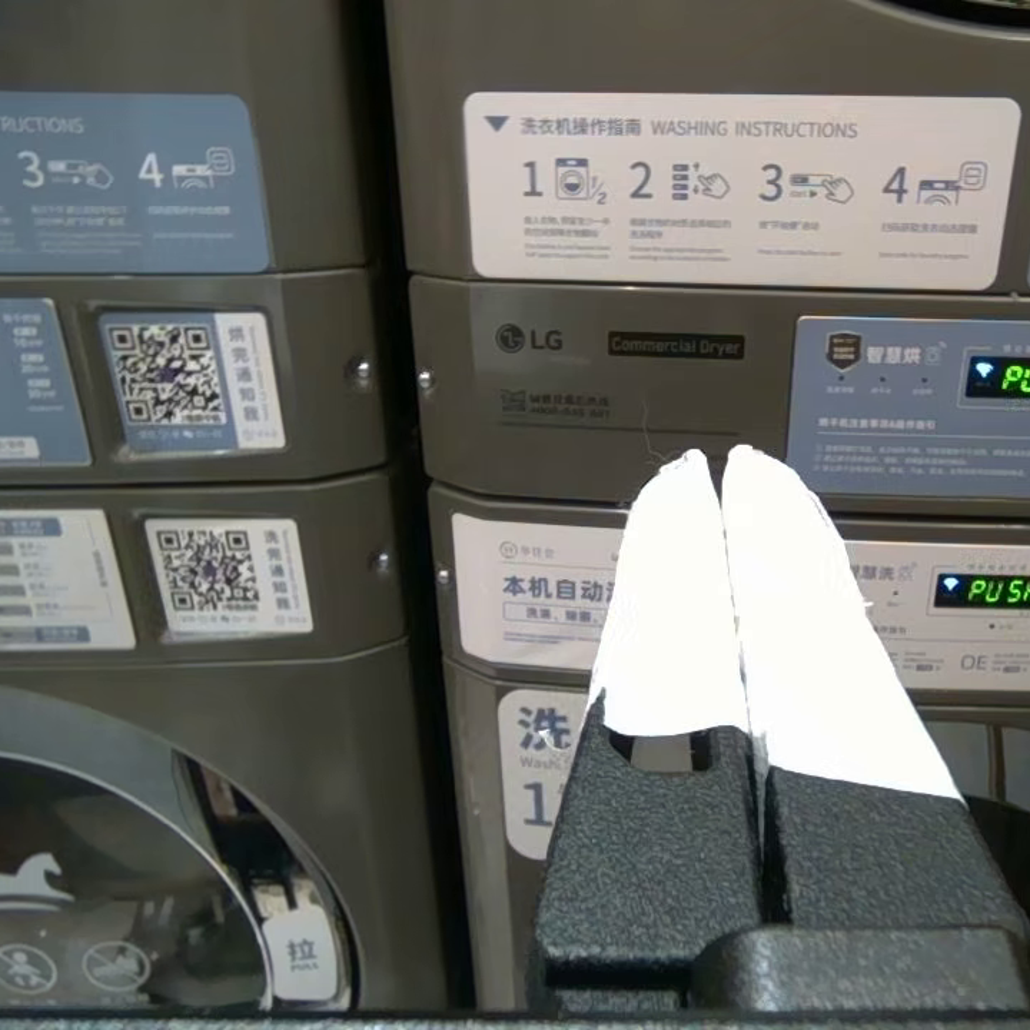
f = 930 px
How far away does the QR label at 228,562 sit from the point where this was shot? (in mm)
Roughly 618 millimetres

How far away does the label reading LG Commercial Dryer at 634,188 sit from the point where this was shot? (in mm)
Roughly 492 millimetres

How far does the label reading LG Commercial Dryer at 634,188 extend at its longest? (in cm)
Roughly 28.4 centimetres

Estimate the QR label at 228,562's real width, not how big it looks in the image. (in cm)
Roughly 9.7 centimetres

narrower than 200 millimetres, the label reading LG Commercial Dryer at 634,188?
Yes

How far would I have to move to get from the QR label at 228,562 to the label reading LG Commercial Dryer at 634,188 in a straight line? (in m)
Roughly 0.363 metres

